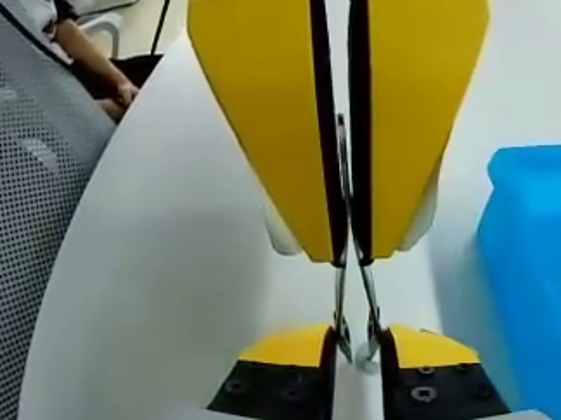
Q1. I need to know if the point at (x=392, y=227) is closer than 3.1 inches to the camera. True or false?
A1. True

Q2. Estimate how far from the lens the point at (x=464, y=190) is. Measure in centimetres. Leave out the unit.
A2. 19.0

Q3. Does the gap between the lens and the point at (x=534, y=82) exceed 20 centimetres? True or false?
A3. True

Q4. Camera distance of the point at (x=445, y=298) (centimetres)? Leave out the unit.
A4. 15.4

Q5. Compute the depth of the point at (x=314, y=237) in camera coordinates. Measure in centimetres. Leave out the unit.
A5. 6.3

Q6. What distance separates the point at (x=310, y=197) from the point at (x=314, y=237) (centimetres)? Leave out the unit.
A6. 0.7

